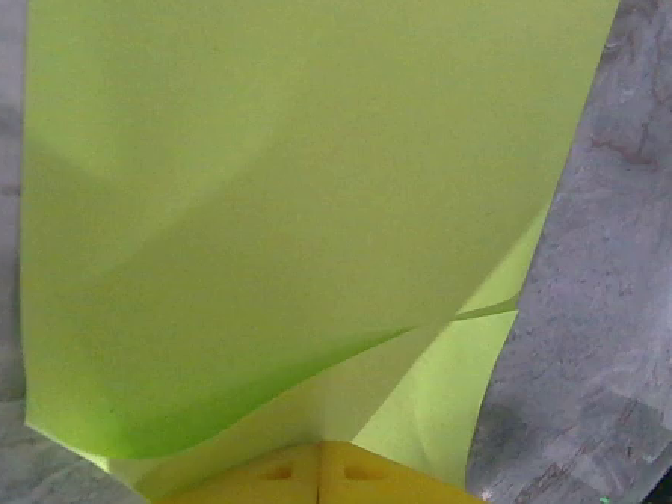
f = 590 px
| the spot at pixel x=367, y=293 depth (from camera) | 8.7 cm. |
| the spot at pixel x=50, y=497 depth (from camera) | 6.1 cm. |
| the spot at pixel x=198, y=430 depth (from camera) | 7.3 cm. |
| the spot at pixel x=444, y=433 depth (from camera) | 12.2 cm. |
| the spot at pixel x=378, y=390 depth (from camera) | 9.8 cm. |
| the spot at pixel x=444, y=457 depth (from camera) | 12.7 cm. |
